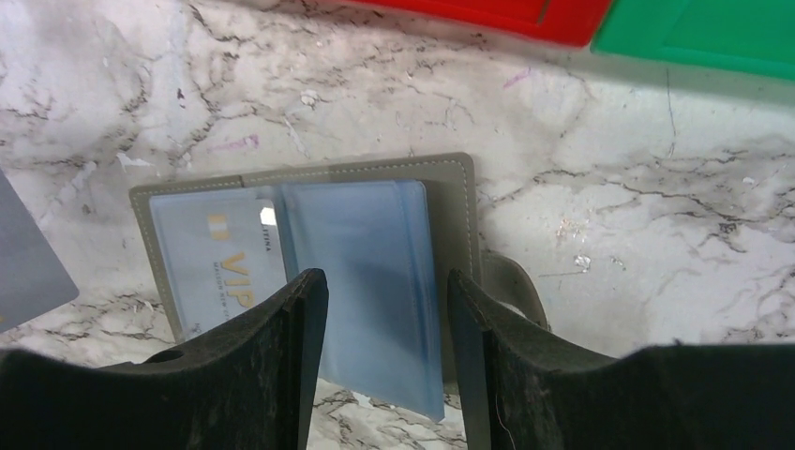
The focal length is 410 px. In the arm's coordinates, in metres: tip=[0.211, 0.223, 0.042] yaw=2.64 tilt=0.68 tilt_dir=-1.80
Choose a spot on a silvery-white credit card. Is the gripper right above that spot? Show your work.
Silvery-white credit card: pixel (217, 229)
Going straight down, the gripper lands at: (391, 271)
Error right in the image ≈ -0.082 m
Error up in the image ≈ 0.011 m
Image right, in the arm's axes = (cos(yaw), sin(yaw)) = (cos(2.64), sin(2.64)) = (-0.877, 0.481)
Image up, in the arm's axes = (-sin(yaw), cos(yaw)) = (-0.481, -0.877)
Move = error right × image right + error up × image up = -0.082 × (-0.877, 0.481) + 0.011 × (-0.481, -0.877) = (0.067, -0.049) m
Target = tip + move = (0.211, 0.223) + (0.067, -0.049) = (0.278, 0.174) m
Length of the move = √(0.067² + (-0.049)²) = 0.083 m
Lined up (within 0.02 m)? 0.083 ≥ 0.02, so no
